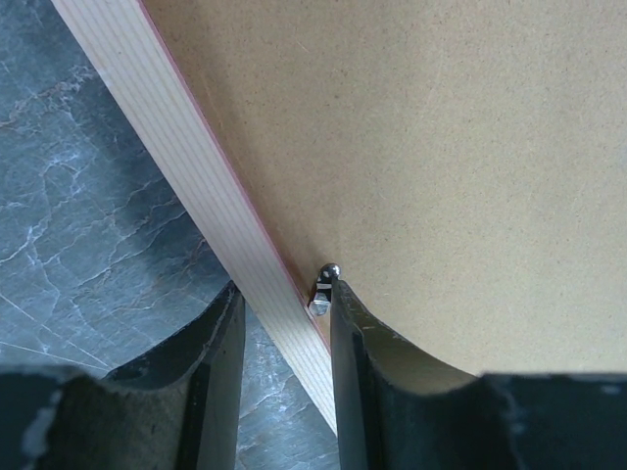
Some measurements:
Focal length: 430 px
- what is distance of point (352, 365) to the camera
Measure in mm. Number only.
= 84
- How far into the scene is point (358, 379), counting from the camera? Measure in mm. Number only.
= 76
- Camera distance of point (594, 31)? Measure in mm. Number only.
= 137
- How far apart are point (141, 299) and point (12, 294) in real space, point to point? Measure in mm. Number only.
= 41
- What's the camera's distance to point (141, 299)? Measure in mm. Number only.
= 148
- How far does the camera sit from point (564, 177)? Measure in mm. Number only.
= 166
